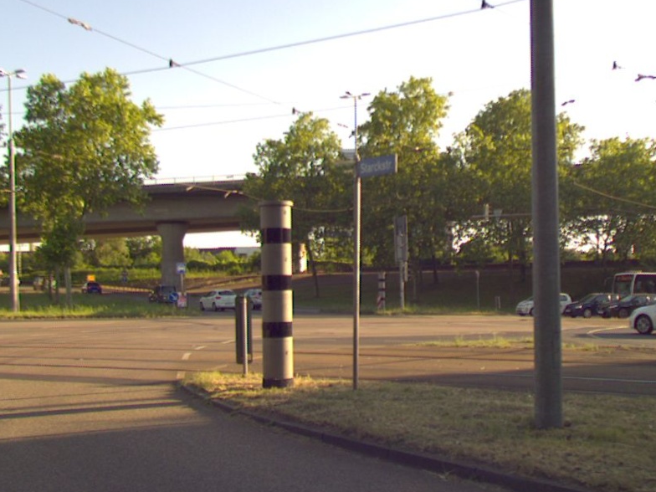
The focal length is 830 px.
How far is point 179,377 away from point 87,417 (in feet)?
11.9

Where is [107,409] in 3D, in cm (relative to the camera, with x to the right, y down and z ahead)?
(-259, 187, 980)

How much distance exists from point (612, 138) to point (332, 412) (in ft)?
243

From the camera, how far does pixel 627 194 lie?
67.2 meters

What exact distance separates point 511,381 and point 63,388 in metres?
6.31

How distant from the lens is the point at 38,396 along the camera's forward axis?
1127cm

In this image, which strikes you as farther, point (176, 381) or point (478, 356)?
point (478, 356)

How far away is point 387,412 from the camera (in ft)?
25.1

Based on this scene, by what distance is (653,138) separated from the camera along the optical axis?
77.1 metres

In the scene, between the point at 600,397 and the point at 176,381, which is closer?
the point at 600,397

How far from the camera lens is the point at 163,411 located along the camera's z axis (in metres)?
9.53

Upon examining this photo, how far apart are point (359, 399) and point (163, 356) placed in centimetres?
957

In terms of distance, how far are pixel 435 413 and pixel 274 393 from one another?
108 inches

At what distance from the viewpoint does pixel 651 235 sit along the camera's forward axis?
216ft

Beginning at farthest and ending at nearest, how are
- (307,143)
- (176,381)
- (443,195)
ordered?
1. (307,143)
2. (443,195)
3. (176,381)

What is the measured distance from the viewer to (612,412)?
7.83 metres

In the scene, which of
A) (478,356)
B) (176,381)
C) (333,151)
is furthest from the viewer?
(333,151)

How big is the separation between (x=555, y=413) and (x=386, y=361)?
7.87m

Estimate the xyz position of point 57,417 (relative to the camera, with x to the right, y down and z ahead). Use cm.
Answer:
(-299, 185, 924)

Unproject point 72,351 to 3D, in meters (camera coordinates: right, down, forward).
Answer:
(-6.02, 2.41, 19.77)

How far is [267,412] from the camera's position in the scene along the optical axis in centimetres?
876

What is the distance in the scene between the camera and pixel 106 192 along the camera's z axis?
62183 mm

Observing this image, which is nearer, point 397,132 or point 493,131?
point 397,132
